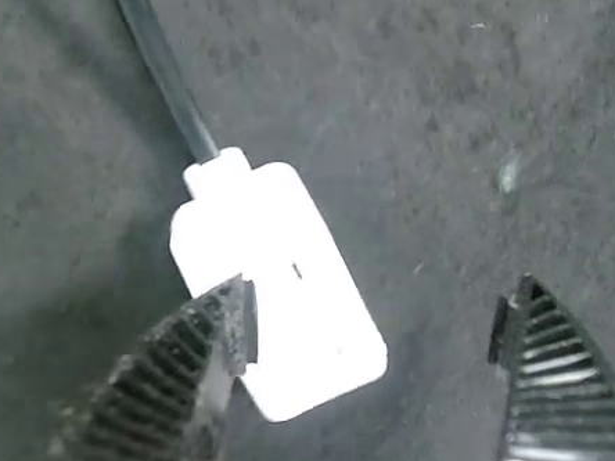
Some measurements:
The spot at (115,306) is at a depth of 139 millimetres.
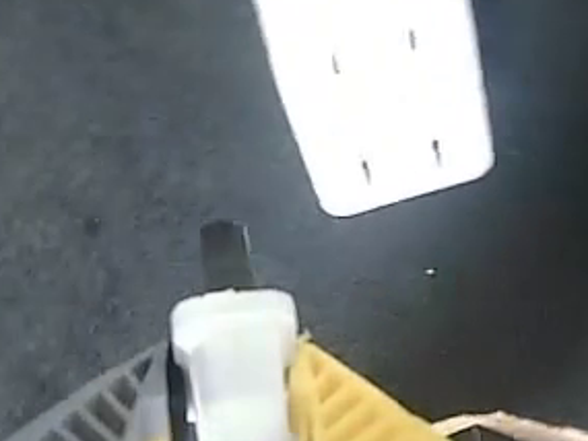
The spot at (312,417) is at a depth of 115 millimetres.
